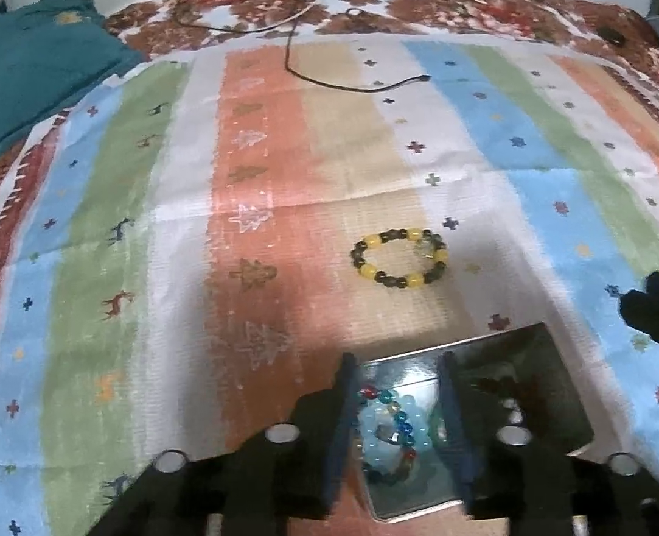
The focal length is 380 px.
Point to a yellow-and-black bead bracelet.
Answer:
(398, 259)

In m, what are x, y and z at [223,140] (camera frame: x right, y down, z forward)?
(-0.132, -0.152, 0.423)

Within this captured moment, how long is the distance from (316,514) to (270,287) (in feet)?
0.806

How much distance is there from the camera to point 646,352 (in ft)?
0.813

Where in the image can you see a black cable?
[366, 90]

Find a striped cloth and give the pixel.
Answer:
[105, 238]

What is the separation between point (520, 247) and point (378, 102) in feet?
0.903

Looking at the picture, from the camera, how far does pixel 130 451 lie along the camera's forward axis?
0.741 ft

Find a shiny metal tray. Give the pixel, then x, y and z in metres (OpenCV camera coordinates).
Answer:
(549, 360), at (0.141, 0.061, 0.207)

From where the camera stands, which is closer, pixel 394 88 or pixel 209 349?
pixel 209 349

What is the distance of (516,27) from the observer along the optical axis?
0.677m

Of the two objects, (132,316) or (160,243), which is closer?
(132,316)

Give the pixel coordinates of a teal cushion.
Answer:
(32, 61)

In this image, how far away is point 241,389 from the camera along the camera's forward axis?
0.252 meters

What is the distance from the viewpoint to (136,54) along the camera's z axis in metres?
0.584

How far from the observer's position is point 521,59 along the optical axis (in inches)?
23.18

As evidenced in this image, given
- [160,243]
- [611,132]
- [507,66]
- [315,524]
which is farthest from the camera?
[507,66]

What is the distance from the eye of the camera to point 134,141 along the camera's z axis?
0.437 meters

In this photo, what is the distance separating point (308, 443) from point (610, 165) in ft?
1.782

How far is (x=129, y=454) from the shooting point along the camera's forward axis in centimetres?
22.4

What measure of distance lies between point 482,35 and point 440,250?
2.046 feet

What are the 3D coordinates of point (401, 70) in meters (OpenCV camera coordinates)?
(0.101, -0.310, 0.520)
